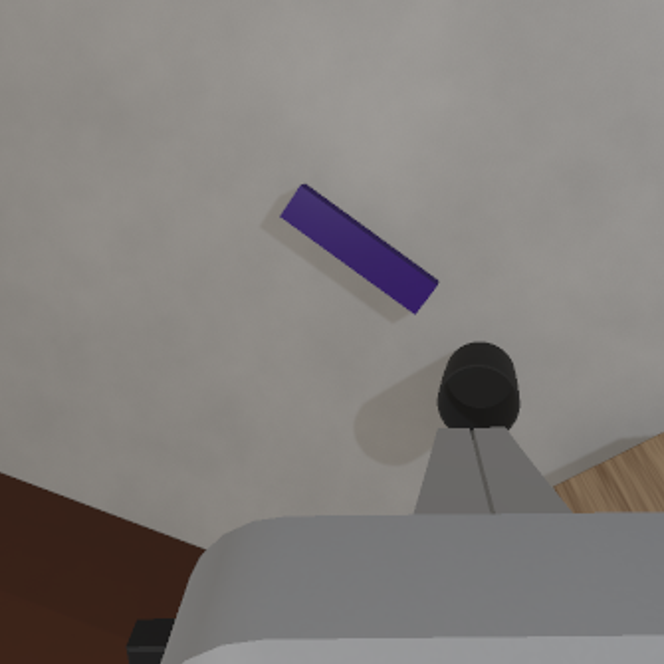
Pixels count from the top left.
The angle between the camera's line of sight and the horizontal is 69°.
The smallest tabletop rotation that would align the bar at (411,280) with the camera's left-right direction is 34°.
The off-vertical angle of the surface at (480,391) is 90°.
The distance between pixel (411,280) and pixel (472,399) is 3 in.
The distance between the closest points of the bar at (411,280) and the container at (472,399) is 1 in.
